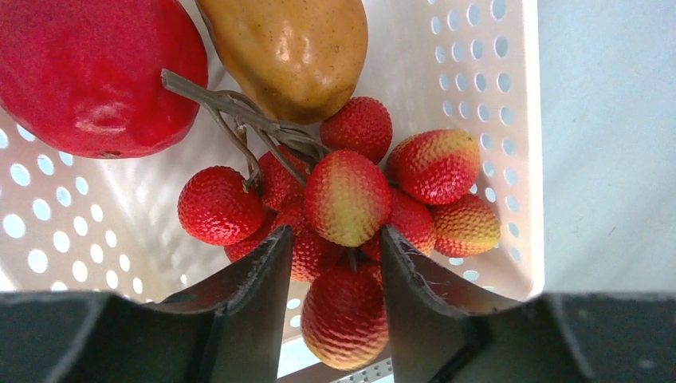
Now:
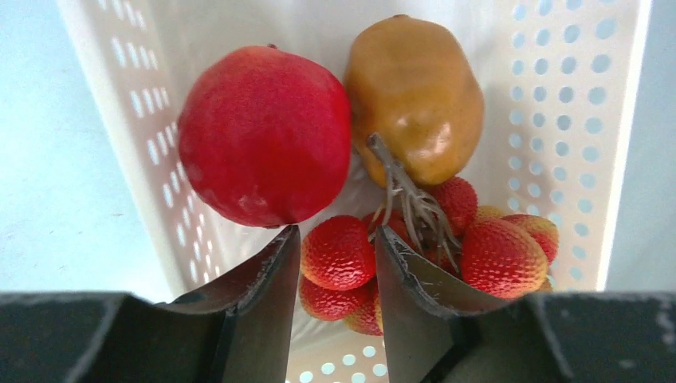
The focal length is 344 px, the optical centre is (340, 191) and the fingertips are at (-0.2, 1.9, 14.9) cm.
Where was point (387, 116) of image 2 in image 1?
[224, 19]
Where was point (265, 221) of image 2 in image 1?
[99, 149]
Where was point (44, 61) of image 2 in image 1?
out of view
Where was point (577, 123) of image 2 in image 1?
[484, 10]
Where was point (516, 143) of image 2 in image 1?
[440, 56]
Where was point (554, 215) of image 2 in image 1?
[485, 134]
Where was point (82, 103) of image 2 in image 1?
out of view
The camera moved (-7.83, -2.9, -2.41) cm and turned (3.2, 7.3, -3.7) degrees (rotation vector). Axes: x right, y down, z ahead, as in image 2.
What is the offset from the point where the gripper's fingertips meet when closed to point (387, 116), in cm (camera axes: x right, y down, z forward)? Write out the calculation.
Same point in image 1: (224, 19)
Lens distortion: small
With the camera's turn undone = (224, 19) rotated by (-3.2, -7.3, 3.7) degrees = (188, 26)
Shift in x = 188 − 387 = -199 px
Pixels from centre = 188 − 340 = -152 px
Depth = (focal length × move right − pixels from centre × move ahead) ÷ shift = (344 × (-7.83) − (-152) × (-2.41)) ÷ (-199) = (-2693.52 − 366.32) ÷ (-199) = -3059.84 ÷ (-199) = 15.4 cm
Right of the camera = (x − centre x) × depth ÷ focal length = (387 − 340) × 15.4 ÷ 344 = 2.1 cm
Down from the camera = (y − centre y) × depth ÷ focal length = (116 − 191) × 15.4 ÷ 344 = -3.4 cm
From the fingertips = (right, down, depth) − fingertips = (2.1, -3.4, 15.4) − (-0.2, 1.9, 14.9) = (2.3, -5.3, 0.5) cm
Between the fingers? no
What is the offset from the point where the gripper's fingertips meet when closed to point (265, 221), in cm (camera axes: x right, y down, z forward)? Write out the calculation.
Same point in image 1: (99, 149)
Lens distortion: small
With the camera's turn undone = (99, 149) rotated by (-3.2, -7.3, 3.7) degrees = (32, 147)
Shift in x = 32 − 265 = -233 px
Pixels from centre = 32 − 340 = -308 px
Depth = (focal length × move right − pixels from centre × move ahead) ÷ shift = (344 × (-7.83) − (-308) × (-2.41)) ÷ (-233) = (-2693.52 − 742.28) ÷ (-233) = -3435.8 ÷ (-233) = 14.7 cm
Right of the camera = (x − centre x) × depth ÷ focal length = (265 − 340) × 14.7 ÷ 344 = -3.2 cm
Down from the camera = (y − centre y) × depth ÷ focal length = (221 − 191) × 14.7 ÷ 344 = 1.3 cm
From the fingertips = (right, down, depth) − fingertips = (-3.2, 1.3, 14.7) − (-0.2, 1.9, 14.9) = (-3.0, -0.6, -0.2) cm
Between the fingers? maybe
